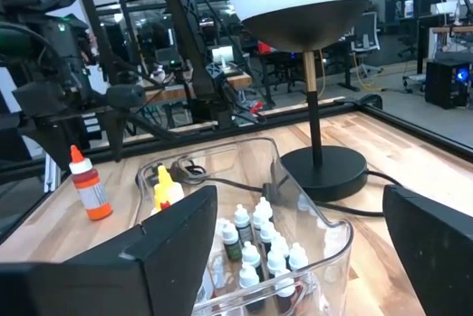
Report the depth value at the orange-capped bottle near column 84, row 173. 436 mm
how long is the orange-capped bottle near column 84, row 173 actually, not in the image 118 mm
